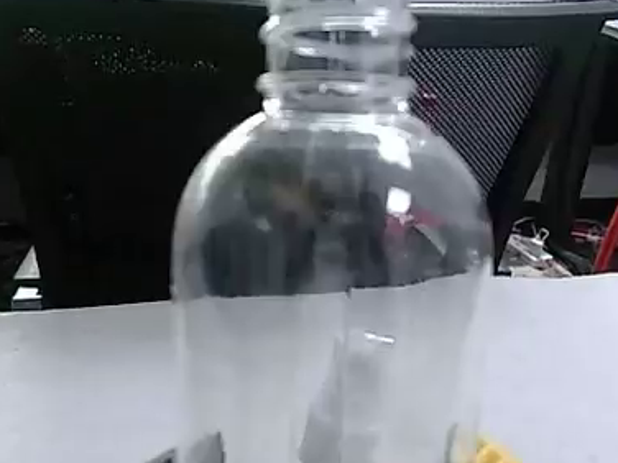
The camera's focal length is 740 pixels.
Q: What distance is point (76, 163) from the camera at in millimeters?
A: 567 mm
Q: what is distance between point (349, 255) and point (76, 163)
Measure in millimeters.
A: 493 mm
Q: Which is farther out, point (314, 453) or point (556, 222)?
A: Point (556, 222)
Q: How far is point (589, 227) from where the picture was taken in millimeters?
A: 2282 mm
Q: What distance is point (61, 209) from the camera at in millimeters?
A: 598 mm
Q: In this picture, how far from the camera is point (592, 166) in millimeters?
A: 2186 mm
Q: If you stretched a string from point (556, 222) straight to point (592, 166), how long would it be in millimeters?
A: 186 mm
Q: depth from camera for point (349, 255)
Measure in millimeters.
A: 113 mm
